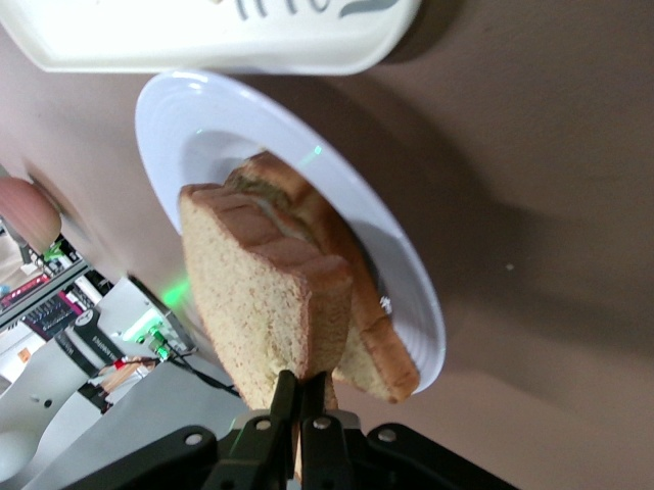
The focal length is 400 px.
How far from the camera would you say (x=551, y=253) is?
0.482ft

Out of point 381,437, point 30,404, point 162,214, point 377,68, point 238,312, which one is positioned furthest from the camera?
point 30,404

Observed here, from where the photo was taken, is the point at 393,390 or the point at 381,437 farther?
the point at 393,390

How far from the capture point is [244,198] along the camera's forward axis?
7.11 inches

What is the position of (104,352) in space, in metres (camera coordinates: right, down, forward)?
(-0.452, 0.214, 0.790)

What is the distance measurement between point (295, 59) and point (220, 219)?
0.237ft

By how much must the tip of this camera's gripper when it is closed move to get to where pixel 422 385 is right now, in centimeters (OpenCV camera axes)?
(5.7, 1.0, 3.4)

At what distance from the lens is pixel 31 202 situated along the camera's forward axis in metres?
0.892

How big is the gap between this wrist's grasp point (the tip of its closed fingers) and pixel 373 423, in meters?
0.299

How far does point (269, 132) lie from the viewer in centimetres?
15.7

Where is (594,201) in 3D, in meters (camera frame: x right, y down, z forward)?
(0.084, -0.014, 0.124)

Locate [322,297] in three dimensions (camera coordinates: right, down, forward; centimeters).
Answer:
(-0.2, 1.7, 13.4)

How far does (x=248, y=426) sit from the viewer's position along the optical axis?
116 millimetres

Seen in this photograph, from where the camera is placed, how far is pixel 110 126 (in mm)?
358

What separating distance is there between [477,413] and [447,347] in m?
0.066

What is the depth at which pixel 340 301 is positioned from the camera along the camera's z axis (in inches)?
5.53

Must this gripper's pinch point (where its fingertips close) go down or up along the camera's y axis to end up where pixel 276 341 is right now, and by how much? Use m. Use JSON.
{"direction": "up", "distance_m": 0.022}

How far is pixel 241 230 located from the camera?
16.2cm

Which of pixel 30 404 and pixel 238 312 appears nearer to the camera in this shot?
pixel 238 312

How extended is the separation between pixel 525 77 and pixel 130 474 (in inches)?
5.88

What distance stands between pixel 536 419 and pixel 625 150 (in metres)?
0.170

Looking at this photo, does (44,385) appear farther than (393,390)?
Yes

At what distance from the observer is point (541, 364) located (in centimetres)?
19.0

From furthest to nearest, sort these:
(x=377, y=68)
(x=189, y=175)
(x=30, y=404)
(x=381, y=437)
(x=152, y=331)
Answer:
(x=152, y=331) → (x=30, y=404) → (x=189, y=175) → (x=377, y=68) → (x=381, y=437)

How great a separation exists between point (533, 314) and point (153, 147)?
0.727 feet

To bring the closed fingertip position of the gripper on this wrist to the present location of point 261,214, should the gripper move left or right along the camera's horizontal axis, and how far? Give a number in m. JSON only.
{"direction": "left", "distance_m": 0.019}

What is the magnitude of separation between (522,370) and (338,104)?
0.159 m
